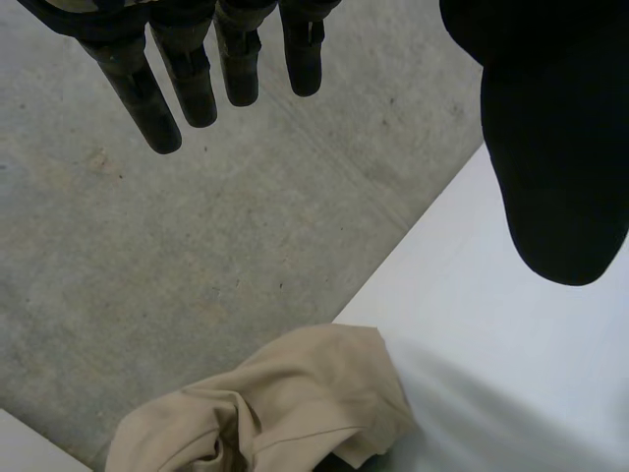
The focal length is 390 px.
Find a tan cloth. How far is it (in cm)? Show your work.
Position in the image: (317, 393)
Opposite edges: (133, 411), (402, 391)
Apparent size = √((402 - 133)² + (411 - 391)²) = 270 px
True size ≈ 22.4 cm
Depth = focal length · true size / apparent size = 390 · 22.4 / 270 = 32.4 cm
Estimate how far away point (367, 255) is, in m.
0.628
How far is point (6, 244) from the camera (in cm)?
50.5
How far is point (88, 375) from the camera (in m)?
0.532
